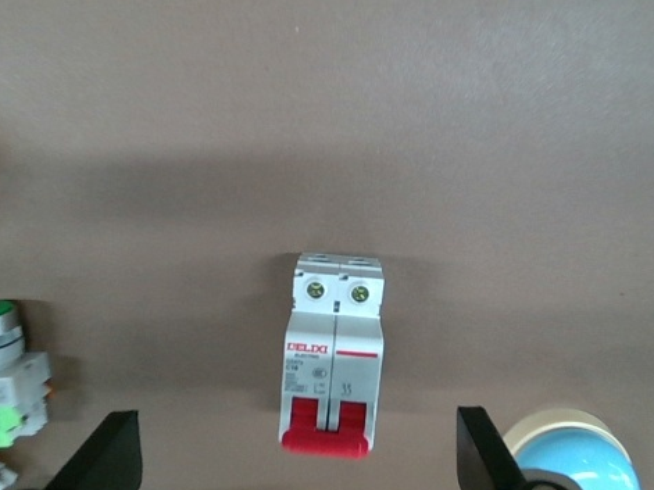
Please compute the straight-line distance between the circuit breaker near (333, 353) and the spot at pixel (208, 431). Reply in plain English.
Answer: That's roughly 4.5 in.
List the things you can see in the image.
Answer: Circuit breaker, white and green object, round blue object with cream rim, black gripper fingers
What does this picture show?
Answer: A white device with two screws on top and a red switch lies on a plain brown-grey surface, with other objects partly visible at the edges and dark gripper fingers at the bottom.
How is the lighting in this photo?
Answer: The lighting is soft and somewhat dim, with blurry shadows across the surface.
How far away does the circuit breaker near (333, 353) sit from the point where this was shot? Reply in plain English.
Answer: The depth is 7.9 in.
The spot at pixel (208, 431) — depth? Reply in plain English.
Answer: Around 11.0 in.
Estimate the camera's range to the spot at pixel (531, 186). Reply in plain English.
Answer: Looks like 9.6 in.
